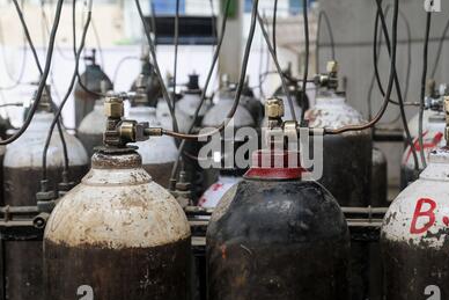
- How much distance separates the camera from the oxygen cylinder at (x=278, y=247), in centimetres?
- 178.7 cm
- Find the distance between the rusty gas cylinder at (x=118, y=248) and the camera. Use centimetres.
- 181.5 cm
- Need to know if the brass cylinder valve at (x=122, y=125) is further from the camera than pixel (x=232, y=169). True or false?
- false
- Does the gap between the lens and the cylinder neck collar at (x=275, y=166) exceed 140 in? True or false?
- false
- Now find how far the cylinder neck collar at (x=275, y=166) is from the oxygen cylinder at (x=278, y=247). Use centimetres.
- 14.7 cm
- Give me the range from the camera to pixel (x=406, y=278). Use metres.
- 1.874 m
